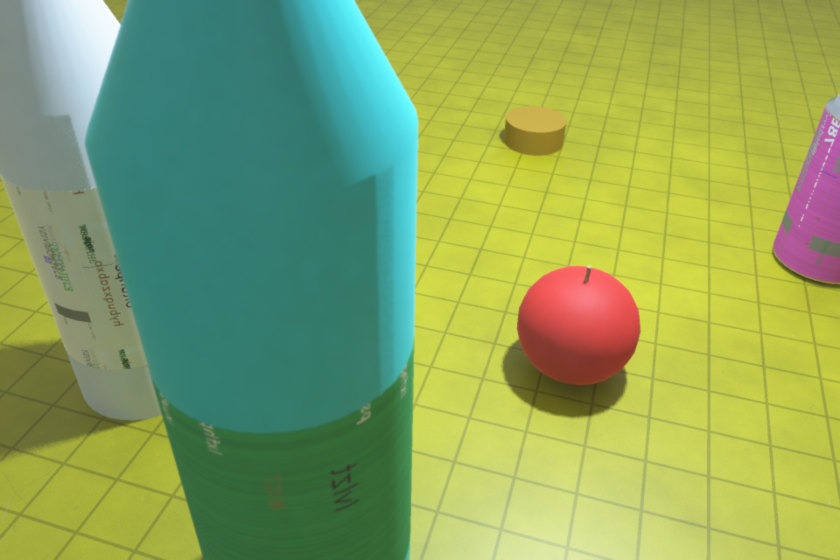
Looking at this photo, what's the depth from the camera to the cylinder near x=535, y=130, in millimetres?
664 millimetres.
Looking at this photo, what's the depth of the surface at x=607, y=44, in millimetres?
905 millimetres.
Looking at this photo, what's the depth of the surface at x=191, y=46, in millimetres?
162 millimetres.
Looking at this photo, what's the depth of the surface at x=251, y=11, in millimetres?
161 millimetres.
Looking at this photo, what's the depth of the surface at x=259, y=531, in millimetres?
245 millimetres.
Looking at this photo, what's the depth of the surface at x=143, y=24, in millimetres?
166 millimetres.
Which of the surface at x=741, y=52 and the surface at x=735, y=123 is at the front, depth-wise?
The surface at x=735, y=123.
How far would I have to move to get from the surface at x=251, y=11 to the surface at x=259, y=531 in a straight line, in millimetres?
166 millimetres.
